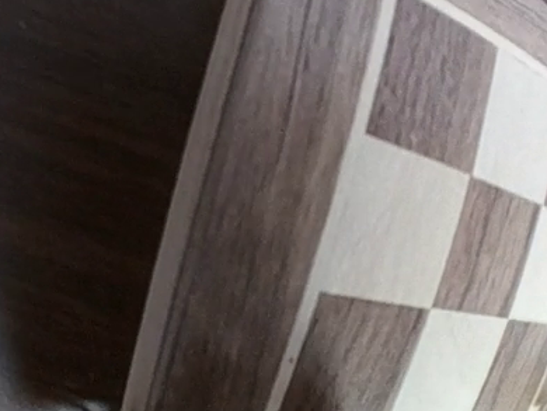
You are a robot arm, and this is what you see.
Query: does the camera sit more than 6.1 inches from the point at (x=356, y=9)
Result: Nope
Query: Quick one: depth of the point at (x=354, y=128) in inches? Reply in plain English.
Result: I'd estimate 3.5 inches.
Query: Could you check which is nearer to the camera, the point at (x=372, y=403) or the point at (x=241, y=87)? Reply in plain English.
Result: Going with the point at (x=241, y=87).
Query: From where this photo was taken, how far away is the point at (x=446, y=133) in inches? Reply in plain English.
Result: The camera is 3.9 inches from the point at (x=446, y=133).
